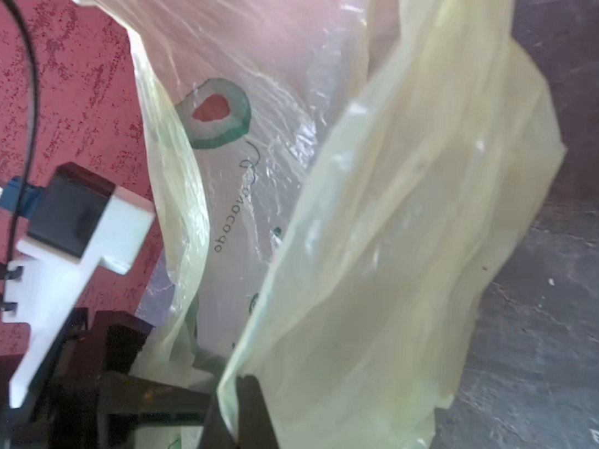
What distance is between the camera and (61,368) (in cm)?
15.2

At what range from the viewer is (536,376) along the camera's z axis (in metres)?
0.274

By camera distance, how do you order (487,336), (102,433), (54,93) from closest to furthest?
(102,433)
(487,336)
(54,93)

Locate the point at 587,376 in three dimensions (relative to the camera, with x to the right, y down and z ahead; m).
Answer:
(0.162, 0.080, 0.261)

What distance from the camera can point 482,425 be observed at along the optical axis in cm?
28.2

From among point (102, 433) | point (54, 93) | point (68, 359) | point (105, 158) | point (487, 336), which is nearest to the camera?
point (102, 433)

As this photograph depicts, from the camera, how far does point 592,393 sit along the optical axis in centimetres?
25.7

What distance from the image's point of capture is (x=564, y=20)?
0.326 meters

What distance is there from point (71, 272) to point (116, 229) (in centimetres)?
2.5

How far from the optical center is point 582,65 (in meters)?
0.309

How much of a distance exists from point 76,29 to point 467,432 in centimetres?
62.6

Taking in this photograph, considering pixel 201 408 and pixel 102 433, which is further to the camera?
pixel 201 408

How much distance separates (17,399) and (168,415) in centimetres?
6.3

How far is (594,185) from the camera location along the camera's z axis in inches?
11.20

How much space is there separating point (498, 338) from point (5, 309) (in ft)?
0.982

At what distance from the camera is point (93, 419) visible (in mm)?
141

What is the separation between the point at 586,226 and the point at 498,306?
7.2cm

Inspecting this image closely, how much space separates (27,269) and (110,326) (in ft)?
0.198

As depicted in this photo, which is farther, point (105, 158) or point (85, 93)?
point (105, 158)

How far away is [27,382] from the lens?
14.0 cm

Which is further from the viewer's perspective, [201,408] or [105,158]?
[105,158]

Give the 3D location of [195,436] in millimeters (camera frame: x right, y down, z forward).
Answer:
(-50, 91, 175)

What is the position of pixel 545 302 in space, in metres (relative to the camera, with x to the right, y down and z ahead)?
(0.154, 0.045, 0.281)
